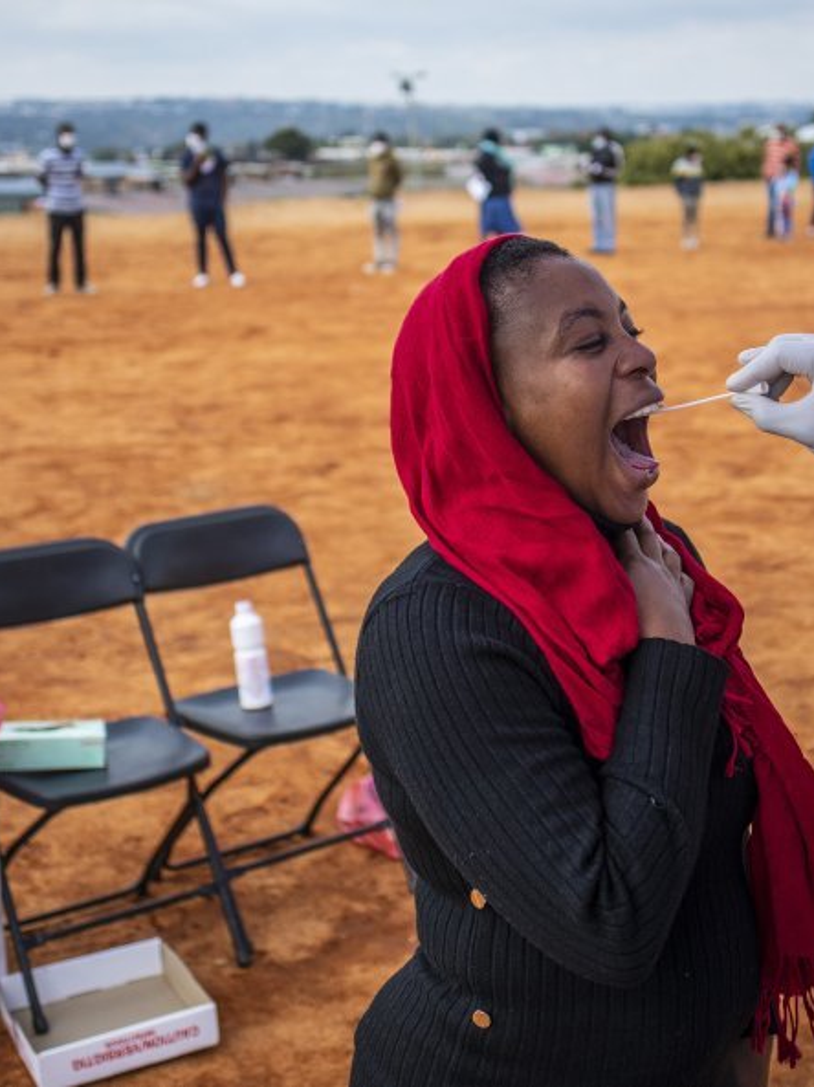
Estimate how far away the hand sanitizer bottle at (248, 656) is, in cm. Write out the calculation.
Edges: (242, 600), (257, 711)
Physical size ≈ 36.1 cm
Size in pixels = sqrt((257 - 242)^2 + (711 - 600)^2) = 112 px
Focal length ≈ 1510 px
Depth = focal length * physical size / size in pixels = 1510 * 36.1 / 112 = 486.7 cm
